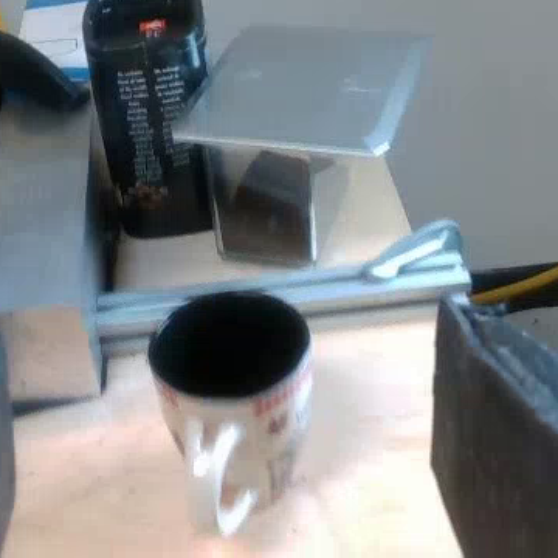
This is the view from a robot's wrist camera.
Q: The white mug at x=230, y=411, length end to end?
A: The longest measurement of the white mug at x=230, y=411 is around 11.4 cm.
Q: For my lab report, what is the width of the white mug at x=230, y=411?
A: The span of the white mug at x=230, y=411 from edge to edge is 7.4 cm.
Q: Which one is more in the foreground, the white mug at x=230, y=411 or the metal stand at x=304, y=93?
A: Comparing the white mug at x=230, y=411 with the metal stand at x=304, y=93, the nearer to the camera is the white mug.
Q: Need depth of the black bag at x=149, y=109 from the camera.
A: Relative to the camera, the black bag at x=149, y=109 sits at a depth of 65.0 cm.
